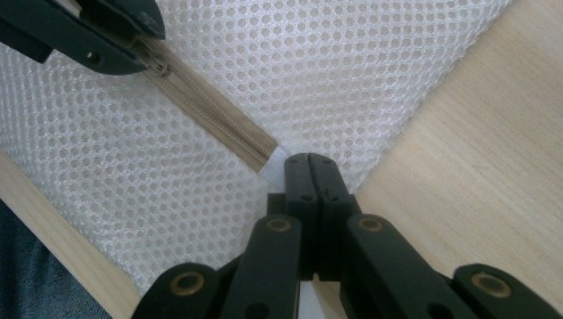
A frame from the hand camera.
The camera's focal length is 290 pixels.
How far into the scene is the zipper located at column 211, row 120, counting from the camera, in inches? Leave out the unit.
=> 4.3
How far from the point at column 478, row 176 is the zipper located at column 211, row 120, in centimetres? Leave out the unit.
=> 10.3
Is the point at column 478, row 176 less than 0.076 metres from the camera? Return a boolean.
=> false
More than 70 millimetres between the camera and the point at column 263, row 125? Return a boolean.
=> true
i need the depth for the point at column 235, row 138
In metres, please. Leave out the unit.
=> 0.109
